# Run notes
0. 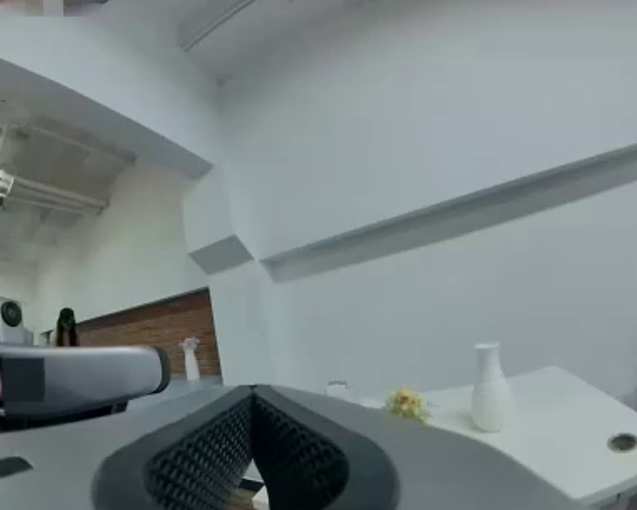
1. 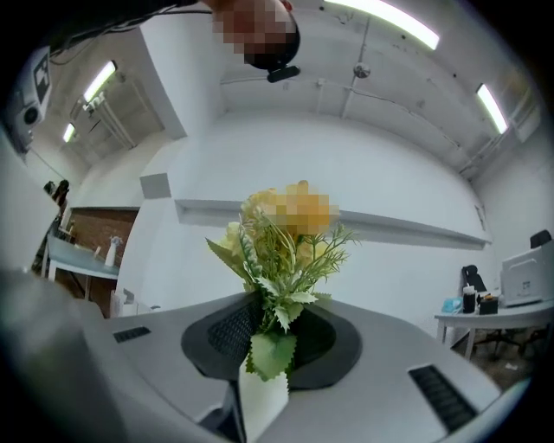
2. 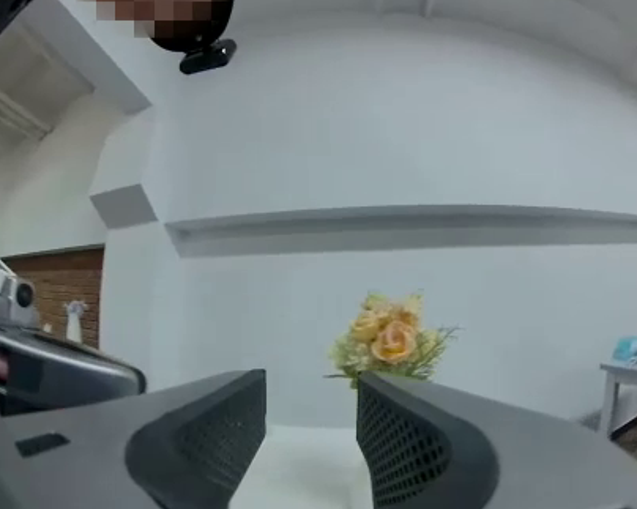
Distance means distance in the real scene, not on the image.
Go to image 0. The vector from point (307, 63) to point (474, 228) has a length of one hundred forty-seven centimetres.
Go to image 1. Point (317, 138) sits one hundred twenty centimetres from the camera.
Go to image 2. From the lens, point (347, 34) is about one hundred twenty-two centimetres away.
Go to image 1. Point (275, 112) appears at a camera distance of one hundred forty-six centimetres.
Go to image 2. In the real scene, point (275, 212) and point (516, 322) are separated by one hundred twenty-one centimetres, point to point.
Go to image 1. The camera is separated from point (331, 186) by ninety-four centimetres.
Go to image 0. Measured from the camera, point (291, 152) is one hundred forty-eight centimetres away.
